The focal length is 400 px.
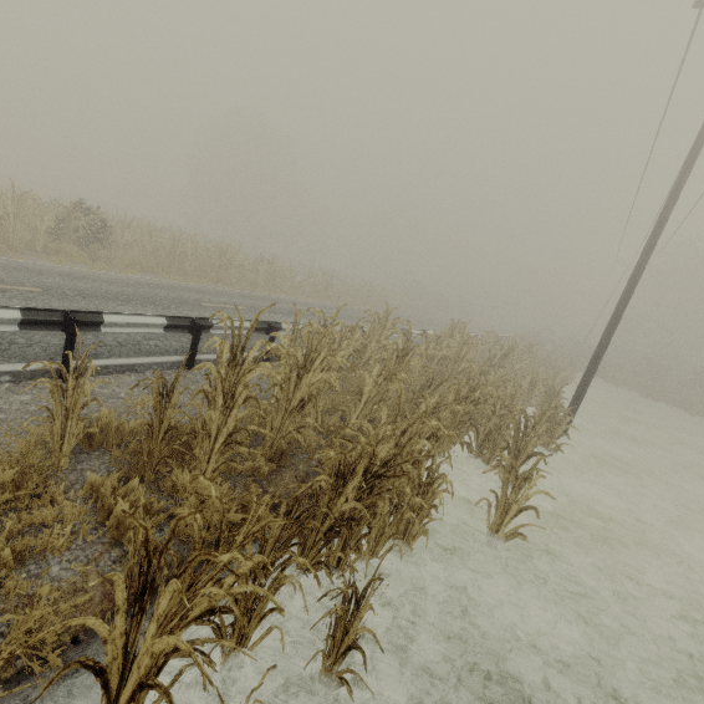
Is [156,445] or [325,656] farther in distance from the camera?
[156,445]

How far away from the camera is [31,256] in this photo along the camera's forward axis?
12257 mm

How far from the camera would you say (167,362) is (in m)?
6.91

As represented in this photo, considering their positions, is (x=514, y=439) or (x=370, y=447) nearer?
(x=370, y=447)

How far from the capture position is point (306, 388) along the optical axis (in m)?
4.87

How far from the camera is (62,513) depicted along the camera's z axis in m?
3.27

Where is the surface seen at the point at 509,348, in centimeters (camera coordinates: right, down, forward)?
(584, -13, 1483)

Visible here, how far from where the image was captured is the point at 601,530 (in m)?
7.50

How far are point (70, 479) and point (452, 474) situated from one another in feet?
20.2

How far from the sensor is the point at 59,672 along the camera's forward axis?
186cm

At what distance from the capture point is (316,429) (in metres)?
6.39

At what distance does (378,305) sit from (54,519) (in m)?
33.0

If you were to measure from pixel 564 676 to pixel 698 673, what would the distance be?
2081 mm

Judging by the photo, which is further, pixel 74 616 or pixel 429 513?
pixel 429 513

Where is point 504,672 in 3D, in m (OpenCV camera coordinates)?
(1.46, 3.06, 3.86)

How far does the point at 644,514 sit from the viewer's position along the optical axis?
903cm

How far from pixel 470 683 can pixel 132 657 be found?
3.07 m

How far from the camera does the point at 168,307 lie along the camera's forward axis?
10.1 meters

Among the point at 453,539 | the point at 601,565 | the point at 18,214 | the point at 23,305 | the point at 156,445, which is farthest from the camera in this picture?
the point at 18,214

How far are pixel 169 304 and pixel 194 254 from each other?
30.7 ft

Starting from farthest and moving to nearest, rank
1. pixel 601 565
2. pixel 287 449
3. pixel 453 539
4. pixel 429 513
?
pixel 601 565 > pixel 453 539 > pixel 287 449 > pixel 429 513
